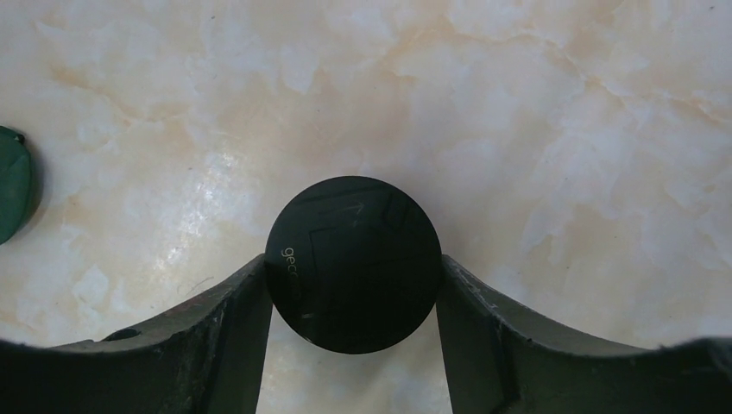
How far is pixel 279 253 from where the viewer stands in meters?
0.129

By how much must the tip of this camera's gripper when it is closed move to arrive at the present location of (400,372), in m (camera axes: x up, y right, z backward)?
(-0.048, 0.019, -0.009)

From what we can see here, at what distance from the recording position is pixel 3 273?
16.4cm

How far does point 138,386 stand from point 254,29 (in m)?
0.145

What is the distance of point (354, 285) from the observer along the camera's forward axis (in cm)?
12.7

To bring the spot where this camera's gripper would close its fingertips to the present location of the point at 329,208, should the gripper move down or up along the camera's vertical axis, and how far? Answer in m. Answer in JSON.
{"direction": "up", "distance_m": 0.021}

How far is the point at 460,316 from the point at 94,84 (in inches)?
6.95

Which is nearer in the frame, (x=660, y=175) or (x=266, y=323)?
(x=266, y=323)

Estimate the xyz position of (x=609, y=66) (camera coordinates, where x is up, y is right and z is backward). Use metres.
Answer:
(0.058, 0.099, -0.150)

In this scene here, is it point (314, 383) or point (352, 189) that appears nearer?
point (352, 189)

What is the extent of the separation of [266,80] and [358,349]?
0.114m

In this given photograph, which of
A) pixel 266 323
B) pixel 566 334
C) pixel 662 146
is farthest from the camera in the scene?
pixel 662 146

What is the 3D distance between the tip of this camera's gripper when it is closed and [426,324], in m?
0.041

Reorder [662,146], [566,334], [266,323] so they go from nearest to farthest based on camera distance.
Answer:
[566,334] < [266,323] < [662,146]

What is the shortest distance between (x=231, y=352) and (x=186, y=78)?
4.78 inches

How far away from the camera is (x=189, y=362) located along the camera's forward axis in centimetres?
7.0

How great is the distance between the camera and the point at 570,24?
0.495 feet

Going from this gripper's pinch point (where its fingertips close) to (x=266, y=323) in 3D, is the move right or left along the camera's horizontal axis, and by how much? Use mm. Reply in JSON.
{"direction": "left", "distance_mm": 30}

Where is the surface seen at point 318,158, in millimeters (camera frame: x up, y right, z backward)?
(22, -20, -157)

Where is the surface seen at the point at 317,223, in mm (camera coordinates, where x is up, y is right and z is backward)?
(-5, -17, -129)

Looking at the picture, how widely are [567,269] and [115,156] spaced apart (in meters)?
0.198

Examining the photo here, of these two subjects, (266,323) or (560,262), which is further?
(560,262)

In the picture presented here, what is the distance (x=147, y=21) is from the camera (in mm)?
159

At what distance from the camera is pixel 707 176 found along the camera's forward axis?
150mm

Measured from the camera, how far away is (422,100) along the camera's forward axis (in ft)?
0.506

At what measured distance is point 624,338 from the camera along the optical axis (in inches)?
6.02

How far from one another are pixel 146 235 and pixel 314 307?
8.8 cm
